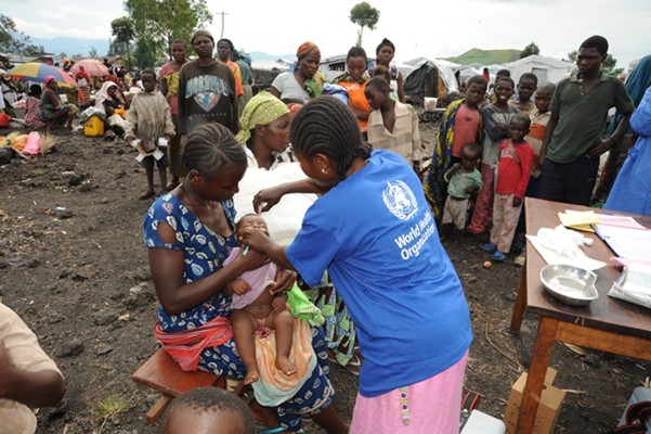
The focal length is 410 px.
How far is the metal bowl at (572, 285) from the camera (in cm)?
196.2
